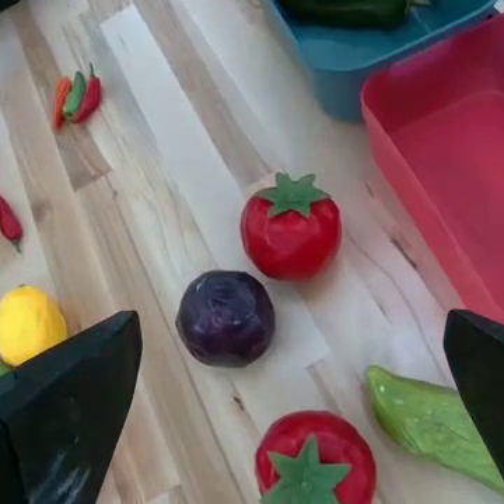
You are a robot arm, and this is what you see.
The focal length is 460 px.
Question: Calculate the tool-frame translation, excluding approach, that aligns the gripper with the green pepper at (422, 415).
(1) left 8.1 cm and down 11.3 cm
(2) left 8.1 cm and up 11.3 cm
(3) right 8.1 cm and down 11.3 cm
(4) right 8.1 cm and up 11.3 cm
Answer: (3) right 8.1 cm and down 11.3 cm

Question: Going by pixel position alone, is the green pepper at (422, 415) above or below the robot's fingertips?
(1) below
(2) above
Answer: (1) below

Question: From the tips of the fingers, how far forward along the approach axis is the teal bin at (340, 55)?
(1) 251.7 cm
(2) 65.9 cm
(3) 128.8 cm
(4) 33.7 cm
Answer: (4) 33.7 cm

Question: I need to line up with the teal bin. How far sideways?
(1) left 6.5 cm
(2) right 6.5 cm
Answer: (2) right 6.5 cm

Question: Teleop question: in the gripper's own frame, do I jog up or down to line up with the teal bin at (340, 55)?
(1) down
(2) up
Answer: (2) up

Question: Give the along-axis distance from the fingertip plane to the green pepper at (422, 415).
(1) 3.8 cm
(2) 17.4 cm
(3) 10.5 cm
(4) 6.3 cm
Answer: (3) 10.5 cm

